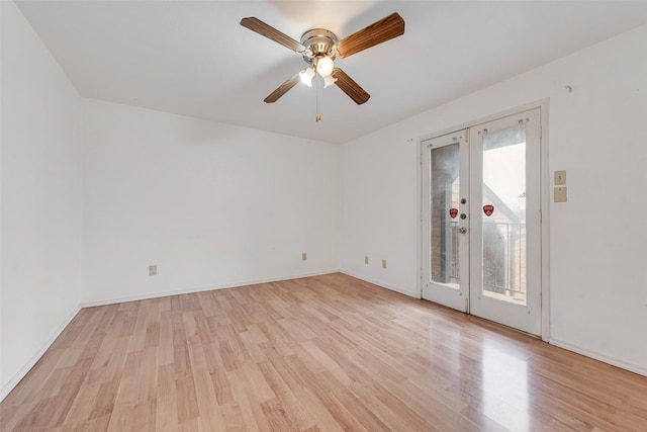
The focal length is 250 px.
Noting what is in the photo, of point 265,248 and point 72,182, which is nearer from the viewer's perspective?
point 72,182

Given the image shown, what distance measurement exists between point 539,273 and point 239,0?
309cm

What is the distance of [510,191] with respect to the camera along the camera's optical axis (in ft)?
7.98

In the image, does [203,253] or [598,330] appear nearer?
[598,330]

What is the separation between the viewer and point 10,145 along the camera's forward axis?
1601 mm

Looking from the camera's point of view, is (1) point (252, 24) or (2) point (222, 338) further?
(2) point (222, 338)

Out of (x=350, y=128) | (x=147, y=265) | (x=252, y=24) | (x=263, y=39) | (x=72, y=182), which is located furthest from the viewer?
(x=350, y=128)

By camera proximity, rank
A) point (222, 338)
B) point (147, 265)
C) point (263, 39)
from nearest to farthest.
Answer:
point (263, 39), point (222, 338), point (147, 265)

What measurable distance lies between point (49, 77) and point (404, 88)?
3.14 m

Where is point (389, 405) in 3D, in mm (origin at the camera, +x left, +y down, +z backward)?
(-377, 1075, -1449)

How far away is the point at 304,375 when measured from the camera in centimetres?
171

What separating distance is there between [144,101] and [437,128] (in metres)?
3.48

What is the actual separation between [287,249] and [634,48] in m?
4.09

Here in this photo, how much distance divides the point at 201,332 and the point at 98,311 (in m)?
1.46

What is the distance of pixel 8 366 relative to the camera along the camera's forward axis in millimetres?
1555

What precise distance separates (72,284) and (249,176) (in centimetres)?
235

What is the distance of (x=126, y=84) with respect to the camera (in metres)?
2.58

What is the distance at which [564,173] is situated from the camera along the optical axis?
2.09m

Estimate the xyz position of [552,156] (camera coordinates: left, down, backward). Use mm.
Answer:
(-1930, -503, -2148)

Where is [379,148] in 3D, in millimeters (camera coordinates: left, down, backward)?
(-860, -1038, -3904)

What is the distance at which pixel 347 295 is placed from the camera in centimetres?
337

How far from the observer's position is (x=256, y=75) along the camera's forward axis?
235 cm

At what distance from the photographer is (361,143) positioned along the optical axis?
14.0ft
